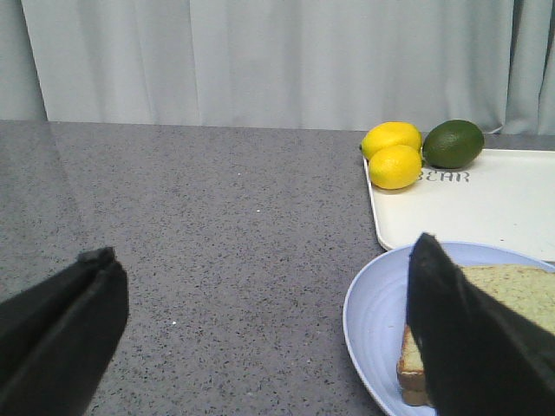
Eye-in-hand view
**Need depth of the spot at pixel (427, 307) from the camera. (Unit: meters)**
0.095 m

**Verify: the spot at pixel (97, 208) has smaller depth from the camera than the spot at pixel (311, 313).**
no

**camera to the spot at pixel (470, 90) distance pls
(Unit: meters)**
0.714 m

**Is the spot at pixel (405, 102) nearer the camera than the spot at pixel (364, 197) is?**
no

